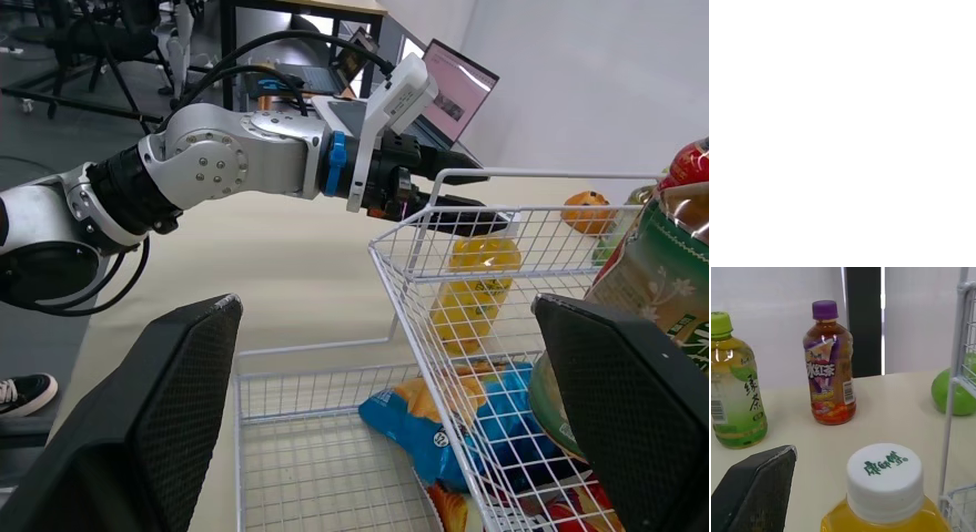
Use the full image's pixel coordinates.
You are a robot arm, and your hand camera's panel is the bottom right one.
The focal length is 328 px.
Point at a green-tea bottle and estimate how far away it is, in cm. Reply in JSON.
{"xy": [731, 382], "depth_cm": 36.4}
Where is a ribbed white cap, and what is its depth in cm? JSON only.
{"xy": [884, 471], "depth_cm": 12.2}
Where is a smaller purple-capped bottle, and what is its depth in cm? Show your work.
Pixel: (828, 366)
Endpoints: (825, 300), (832, 425)
Size in pixels = √((832 − 825)² + (425 − 300)²) = 125 px
Physical size ≈ 16.1 cm
Depth = focal length × physical size ÷ size in pixels = 328 × 16.1 ÷ 125 = 42.2 cm
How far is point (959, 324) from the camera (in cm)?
17.6
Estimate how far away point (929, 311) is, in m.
0.698
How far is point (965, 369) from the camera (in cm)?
19.4
